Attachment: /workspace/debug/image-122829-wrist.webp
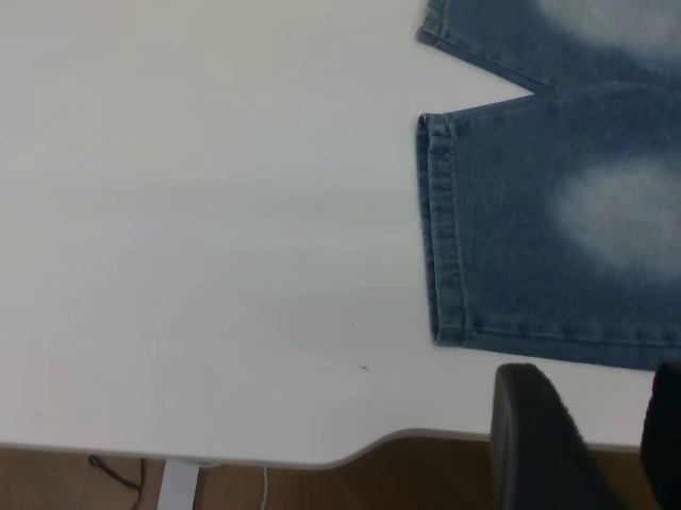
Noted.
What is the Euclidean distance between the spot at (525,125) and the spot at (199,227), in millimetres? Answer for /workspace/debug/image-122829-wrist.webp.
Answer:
244 millimeters
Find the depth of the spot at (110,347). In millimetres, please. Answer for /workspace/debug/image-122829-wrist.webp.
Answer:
420 millimeters
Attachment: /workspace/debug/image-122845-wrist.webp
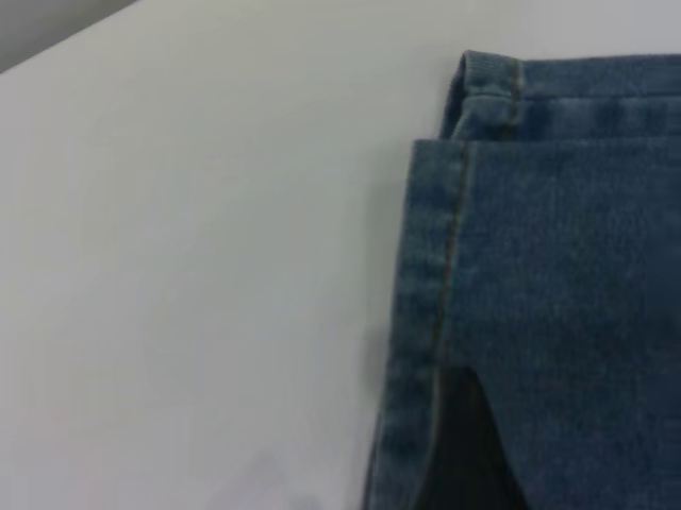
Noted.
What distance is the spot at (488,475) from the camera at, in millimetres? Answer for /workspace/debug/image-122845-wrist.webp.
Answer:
88 millimeters
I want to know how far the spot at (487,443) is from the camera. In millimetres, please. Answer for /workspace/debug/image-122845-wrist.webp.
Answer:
97 millimeters
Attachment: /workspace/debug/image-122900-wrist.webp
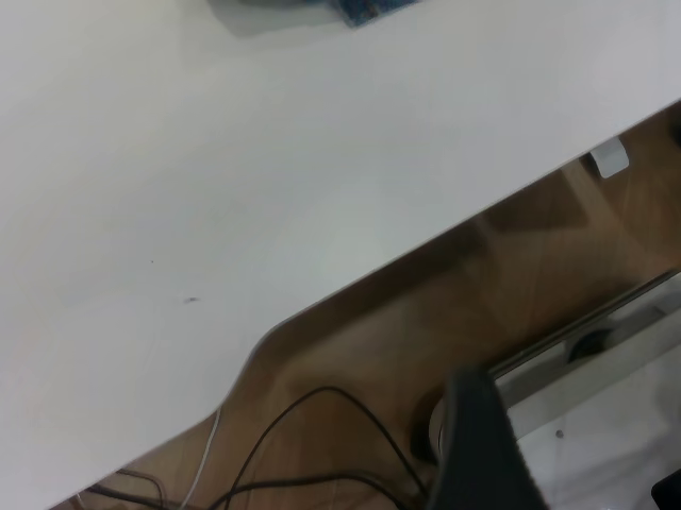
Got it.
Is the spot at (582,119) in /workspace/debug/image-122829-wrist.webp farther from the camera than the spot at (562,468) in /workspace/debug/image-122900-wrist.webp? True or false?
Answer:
false
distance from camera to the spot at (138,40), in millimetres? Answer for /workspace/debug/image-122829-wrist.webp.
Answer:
516 millimeters
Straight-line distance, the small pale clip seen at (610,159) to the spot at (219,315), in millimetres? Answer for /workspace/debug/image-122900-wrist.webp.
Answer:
1172 millimeters
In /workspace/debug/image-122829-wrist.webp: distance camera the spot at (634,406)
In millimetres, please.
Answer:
112 millimeters
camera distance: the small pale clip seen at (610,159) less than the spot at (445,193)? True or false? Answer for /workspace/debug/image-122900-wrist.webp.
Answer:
false
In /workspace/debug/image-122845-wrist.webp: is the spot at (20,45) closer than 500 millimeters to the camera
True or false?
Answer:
true
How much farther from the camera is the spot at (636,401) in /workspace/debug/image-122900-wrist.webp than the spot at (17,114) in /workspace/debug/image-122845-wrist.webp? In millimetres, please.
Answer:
441 millimeters
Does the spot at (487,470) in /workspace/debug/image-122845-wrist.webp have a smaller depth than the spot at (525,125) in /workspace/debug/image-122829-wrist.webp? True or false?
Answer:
true
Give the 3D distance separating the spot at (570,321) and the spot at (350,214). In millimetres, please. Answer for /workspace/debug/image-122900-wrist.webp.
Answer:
1040 millimeters
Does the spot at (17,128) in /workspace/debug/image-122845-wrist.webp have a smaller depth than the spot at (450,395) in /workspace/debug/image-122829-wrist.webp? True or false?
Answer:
true
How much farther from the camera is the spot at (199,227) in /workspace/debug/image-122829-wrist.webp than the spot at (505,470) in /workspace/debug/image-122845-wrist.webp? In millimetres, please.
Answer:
366 millimeters
